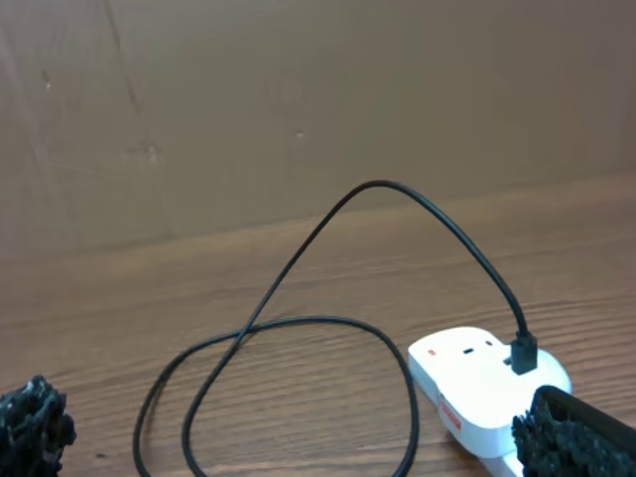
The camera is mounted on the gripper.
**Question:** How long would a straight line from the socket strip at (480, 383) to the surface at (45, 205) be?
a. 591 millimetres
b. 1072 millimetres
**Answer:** a. 591 millimetres

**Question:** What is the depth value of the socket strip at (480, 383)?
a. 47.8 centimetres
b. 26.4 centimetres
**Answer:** b. 26.4 centimetres

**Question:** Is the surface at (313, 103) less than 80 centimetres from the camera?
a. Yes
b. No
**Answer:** a. Yes

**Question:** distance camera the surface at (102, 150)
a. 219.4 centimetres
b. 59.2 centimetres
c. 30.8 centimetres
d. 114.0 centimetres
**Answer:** b. 59.2 centimetres

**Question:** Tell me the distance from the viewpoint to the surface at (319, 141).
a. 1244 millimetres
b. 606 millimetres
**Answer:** b. 606 millimetres

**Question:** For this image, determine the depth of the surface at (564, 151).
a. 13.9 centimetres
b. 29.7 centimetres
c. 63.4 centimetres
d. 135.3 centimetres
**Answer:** c. 63.4 centimetres

